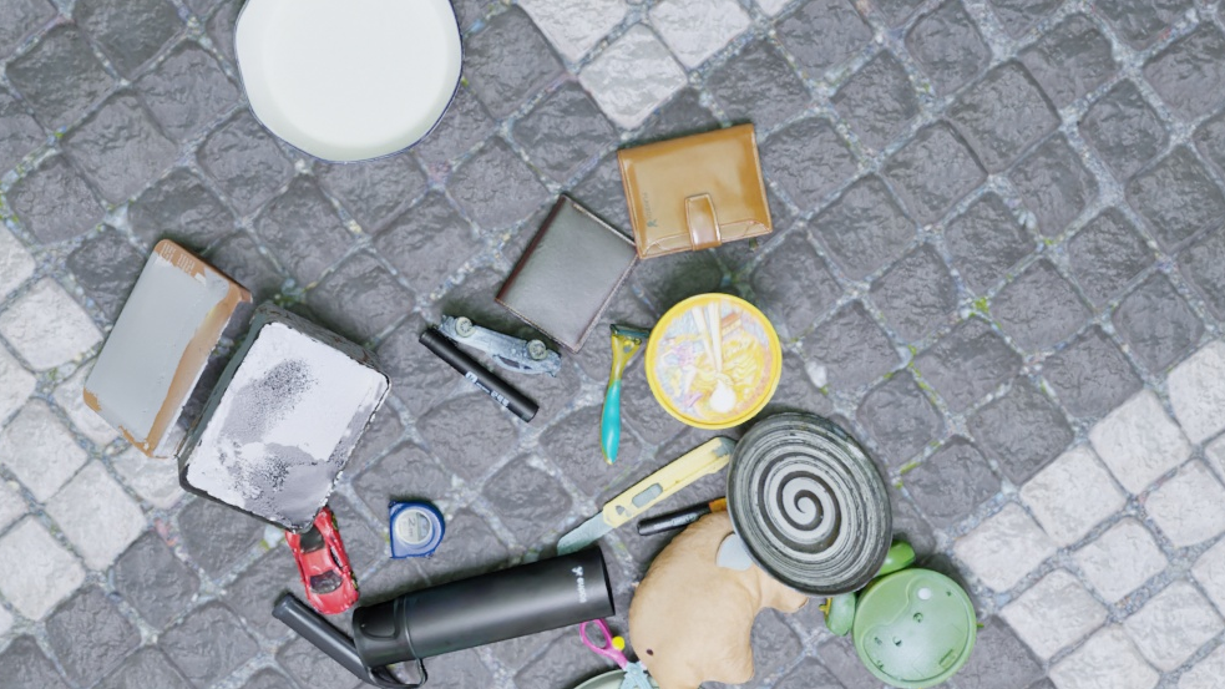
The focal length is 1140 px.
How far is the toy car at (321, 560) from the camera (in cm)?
110.0
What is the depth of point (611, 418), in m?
1.07
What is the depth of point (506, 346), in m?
1.05
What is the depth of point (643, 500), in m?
1.10
